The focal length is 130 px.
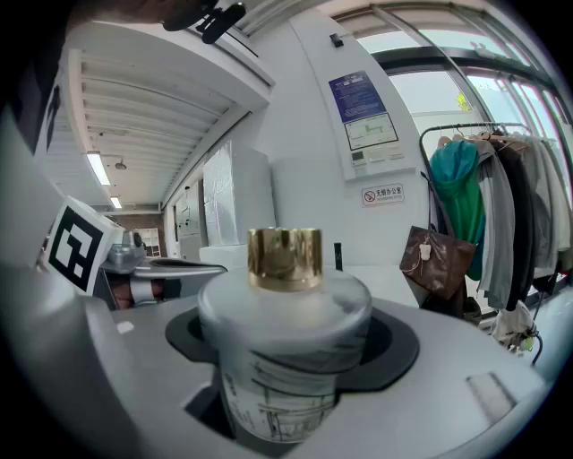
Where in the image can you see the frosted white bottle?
(285, 359)

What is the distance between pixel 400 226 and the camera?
24.95 inches

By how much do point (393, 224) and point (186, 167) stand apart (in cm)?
304.3

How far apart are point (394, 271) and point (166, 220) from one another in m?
5.625

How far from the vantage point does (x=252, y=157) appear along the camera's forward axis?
0.875m

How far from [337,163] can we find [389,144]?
340mm

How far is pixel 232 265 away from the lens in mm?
656

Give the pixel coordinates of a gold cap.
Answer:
[285,258]

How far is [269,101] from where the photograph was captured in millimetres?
1061

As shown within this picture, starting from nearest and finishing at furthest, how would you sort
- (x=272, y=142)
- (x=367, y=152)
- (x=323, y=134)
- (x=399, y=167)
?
1. (x=399, y=167)
2. (x=367, y=152)
3. (x=323, y=134)
4. (x=272, y=142)

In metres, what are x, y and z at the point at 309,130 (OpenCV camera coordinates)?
(0.155, -0.722, 0.878)

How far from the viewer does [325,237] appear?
0.882 m

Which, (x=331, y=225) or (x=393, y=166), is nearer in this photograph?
(x=393, y=166)

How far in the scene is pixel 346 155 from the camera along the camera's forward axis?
0.732 metres

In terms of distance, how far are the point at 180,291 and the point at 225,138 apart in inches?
77.62

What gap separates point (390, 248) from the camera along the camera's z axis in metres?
0.667

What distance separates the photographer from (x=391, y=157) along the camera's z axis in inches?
23.22

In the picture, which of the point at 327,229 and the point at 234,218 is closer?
the point at 234,218

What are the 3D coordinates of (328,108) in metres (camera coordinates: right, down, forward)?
(0.283, -0.848, 0.766)
